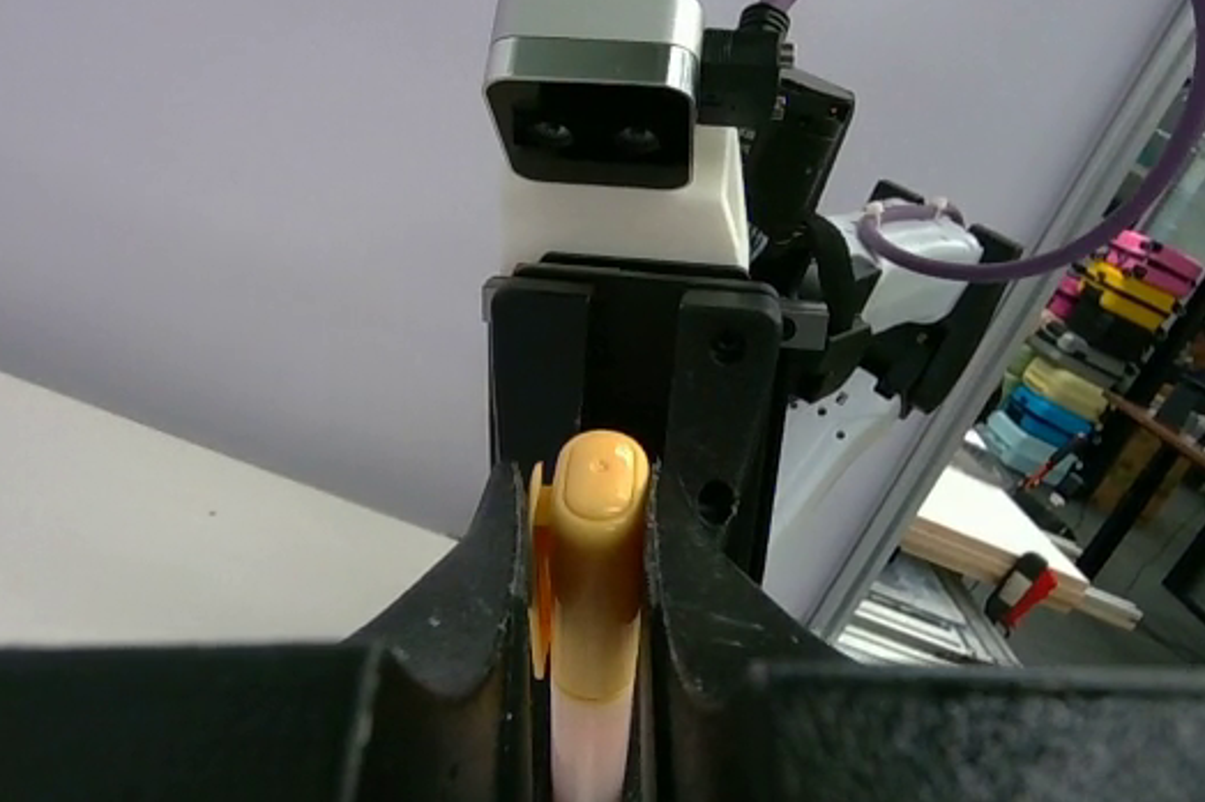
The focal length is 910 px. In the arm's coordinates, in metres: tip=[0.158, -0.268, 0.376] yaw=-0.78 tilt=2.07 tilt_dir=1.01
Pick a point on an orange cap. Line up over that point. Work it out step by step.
Orange cap: at (600, 554)
Spot straight below the gripper: below the picture
Error right in the picture: about 0.002 m
Error up in the picture: about -0.023 m (as if seen from straight overhead; perspective puts the point's pixel above the landing spot)
Picture right, in the arm's axes = (cos(yaw), sin(yaw)) = (cos(-0.78), sin(-0.78)) = (0.711, -0.703)
Picture up, in the arm's axes = (-sin(yaw), cos(yaw)) = (0.703, 0.711)
Move = error right * picture right + error up * picture up = 0.002 * (0.711, -0.703) + (-0.023) * (0.703, 0.711) = (-0.015, -0.018) m
Target = tip + move = (0.158, -0.268) + (-0.015, -0.018) = (0.143, -0.286) m
Distance to move = sqrt((-0.015)^2 + (-0.018)^2) = 0.023 m
Lined up before moving (within 0.02 m)? 0.023 >= 0.02, so no
